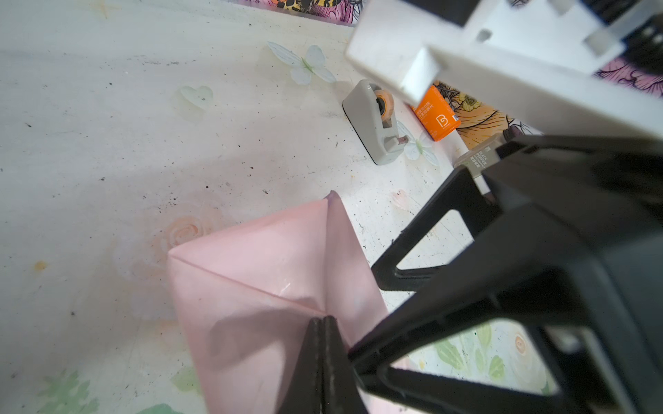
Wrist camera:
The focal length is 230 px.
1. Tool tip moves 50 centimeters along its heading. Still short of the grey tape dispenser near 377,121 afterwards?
no
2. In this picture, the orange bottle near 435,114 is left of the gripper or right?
right
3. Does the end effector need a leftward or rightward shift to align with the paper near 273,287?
left
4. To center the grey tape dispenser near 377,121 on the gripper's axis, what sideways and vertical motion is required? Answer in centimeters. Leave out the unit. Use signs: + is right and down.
8.4, -2.9
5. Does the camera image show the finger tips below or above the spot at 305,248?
below
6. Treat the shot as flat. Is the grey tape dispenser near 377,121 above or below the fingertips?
above
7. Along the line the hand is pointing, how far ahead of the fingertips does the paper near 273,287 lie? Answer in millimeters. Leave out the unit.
14
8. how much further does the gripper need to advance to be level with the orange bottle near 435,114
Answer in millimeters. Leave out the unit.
393
